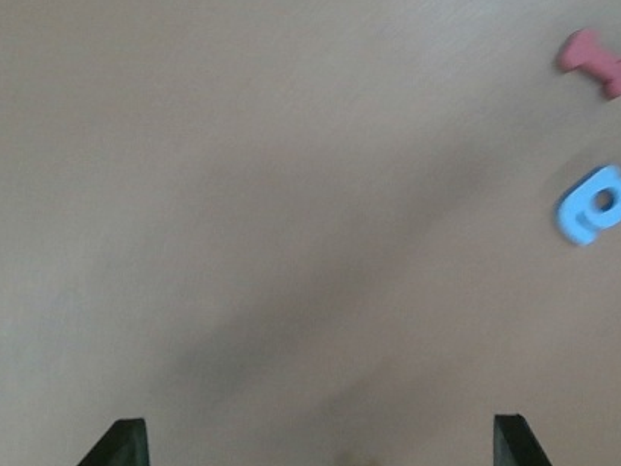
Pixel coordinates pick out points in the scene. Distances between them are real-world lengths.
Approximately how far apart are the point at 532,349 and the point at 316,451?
0.383 feet

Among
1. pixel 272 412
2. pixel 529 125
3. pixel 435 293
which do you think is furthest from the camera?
pixel 272 412

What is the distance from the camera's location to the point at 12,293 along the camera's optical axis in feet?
0.97

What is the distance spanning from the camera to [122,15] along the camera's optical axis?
10.31 inches

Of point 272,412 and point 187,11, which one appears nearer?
point 187,11

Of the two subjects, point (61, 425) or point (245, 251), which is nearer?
point (245, 251)

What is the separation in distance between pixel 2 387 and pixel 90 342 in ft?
0.17

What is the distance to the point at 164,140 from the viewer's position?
0.27 metres

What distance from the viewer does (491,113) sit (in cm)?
25.2

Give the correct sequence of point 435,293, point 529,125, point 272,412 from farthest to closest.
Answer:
1. point 272,412
2. point 435,293
3. point 529,125

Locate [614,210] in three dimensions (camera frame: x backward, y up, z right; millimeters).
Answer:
(-247, 10, 133)

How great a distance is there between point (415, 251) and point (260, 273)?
0.07 meters

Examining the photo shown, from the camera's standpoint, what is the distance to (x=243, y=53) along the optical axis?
0.850 ft

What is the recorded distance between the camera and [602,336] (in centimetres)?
26.6

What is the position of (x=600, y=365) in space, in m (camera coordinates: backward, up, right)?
(-0.269, -0.063, 0.138)

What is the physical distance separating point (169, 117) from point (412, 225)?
12.0 cm

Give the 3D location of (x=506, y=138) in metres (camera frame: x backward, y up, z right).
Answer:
(-0.253, 0.042, 0.087)

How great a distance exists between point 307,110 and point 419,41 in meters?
0.06

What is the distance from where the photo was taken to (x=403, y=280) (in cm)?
27.2

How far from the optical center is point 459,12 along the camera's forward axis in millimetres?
245

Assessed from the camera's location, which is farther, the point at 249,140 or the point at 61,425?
the point at 61,425

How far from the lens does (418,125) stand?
0.26 meters

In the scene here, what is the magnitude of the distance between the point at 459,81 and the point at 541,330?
122 mm
